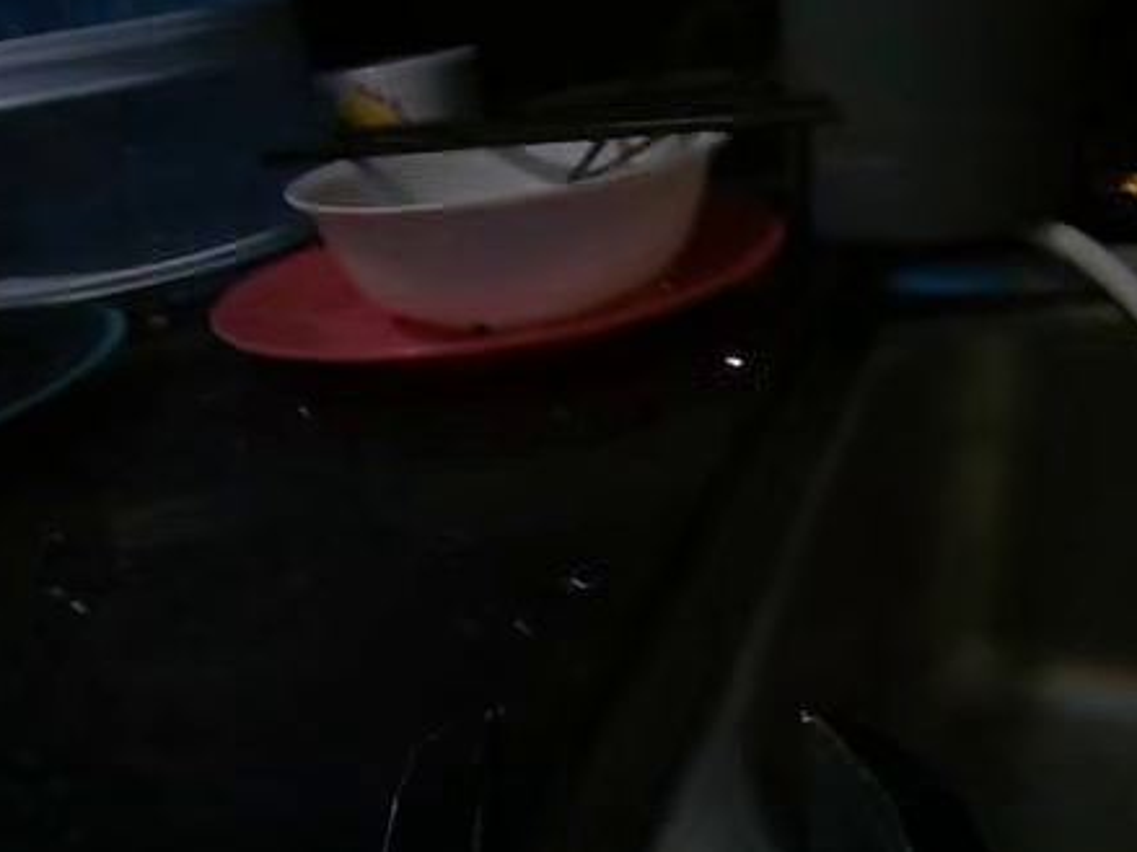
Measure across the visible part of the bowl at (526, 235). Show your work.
Real size ≈ 12.5 cm
Edge pixels: (331, 250), (693, 223)
Apparent size = √((693 − 331)² + (250 − 223)²) = 363 px
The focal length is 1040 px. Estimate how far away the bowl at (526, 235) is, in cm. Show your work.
Depth = focal length × real size ÷ apparent size = 1040 × 12.5 ÷ 363 = 35.8 cm
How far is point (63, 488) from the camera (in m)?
0.309
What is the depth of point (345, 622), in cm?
22.2
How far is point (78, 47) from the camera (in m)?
0.456
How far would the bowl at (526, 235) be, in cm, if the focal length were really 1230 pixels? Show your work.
Depth = focal length × real size ÷ apparent size = 1230 × 12.5 ÷ 363 = 42.4 cm
